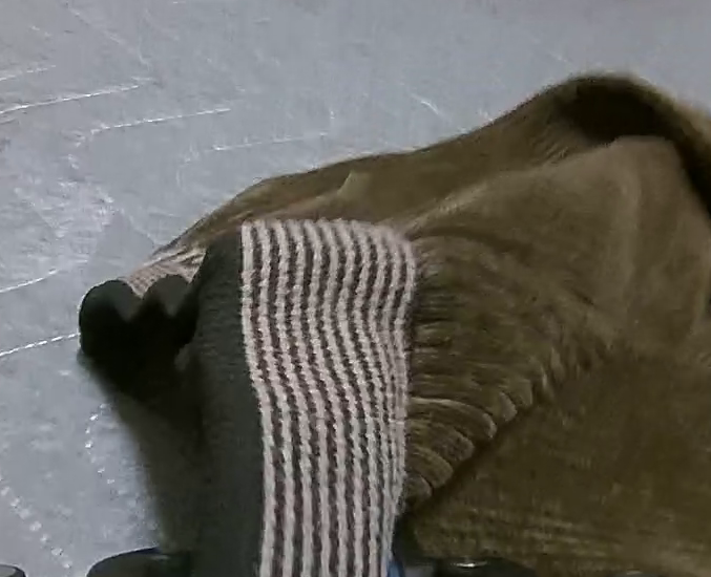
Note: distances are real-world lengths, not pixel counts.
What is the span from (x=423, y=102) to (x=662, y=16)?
45.2 centimetres

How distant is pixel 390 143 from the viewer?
45.2 cm

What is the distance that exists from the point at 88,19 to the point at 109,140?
131 millimetres

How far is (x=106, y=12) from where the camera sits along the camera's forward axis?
47.4cm

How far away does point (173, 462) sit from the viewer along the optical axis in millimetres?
277

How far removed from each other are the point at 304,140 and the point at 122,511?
24.2 centimetres

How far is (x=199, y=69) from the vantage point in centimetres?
45.2

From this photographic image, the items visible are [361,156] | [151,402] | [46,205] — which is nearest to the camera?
[151,402]

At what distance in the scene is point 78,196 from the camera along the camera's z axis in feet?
1.161

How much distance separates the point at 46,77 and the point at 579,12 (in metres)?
0.508

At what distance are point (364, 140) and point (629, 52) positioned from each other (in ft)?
1.185

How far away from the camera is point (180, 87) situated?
434mm

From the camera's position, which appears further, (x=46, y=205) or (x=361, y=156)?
(x=361, y=156)

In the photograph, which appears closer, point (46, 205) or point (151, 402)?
point (151, 402)

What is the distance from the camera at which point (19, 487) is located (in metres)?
0.251

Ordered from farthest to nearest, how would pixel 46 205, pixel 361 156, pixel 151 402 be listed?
pixel 361 156, pixel 46 205, pixel 151 402

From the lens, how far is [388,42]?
54.1 centimetres

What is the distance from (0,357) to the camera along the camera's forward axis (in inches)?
11.16

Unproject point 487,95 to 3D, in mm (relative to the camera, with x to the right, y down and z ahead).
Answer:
(92, -134, 528)

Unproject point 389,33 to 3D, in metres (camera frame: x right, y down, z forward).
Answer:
(0.025, -0.188, 0.553)

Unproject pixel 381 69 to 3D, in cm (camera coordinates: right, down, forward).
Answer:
(1.8, -14.7, 51.2)

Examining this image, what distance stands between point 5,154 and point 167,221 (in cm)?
9.3
